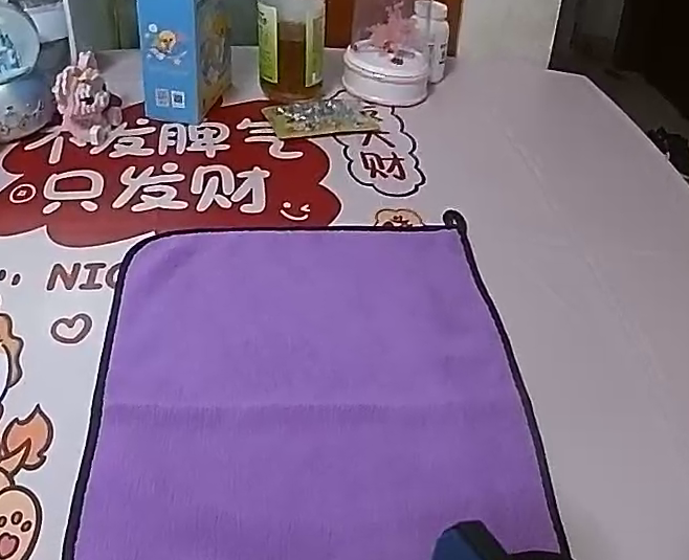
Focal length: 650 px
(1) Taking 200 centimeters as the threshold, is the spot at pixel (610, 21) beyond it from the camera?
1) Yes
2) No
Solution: 1
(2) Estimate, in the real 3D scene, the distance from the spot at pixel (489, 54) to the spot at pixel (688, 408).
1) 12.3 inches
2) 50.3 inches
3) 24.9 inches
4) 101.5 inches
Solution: 3
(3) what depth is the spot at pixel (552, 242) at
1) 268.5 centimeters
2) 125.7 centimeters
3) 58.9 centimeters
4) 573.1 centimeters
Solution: 3
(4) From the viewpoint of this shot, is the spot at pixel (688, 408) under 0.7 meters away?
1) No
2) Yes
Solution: 2
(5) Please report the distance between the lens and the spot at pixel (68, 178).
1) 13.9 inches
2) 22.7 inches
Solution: 2
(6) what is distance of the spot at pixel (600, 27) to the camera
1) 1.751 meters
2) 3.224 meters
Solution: 2
